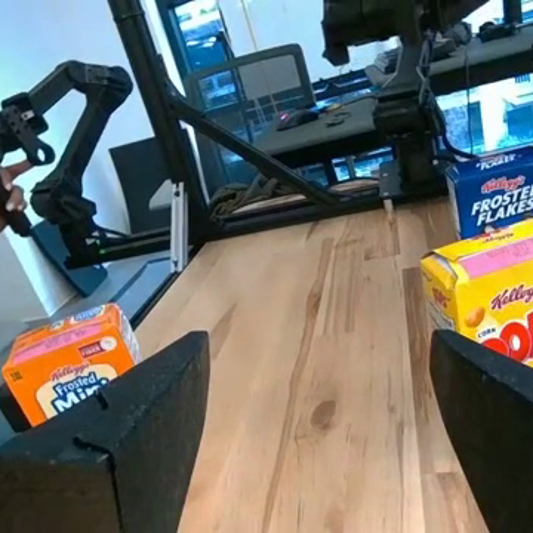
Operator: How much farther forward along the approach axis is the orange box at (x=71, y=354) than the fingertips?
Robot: 161 mm.
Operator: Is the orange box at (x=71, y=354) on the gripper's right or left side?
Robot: Left.
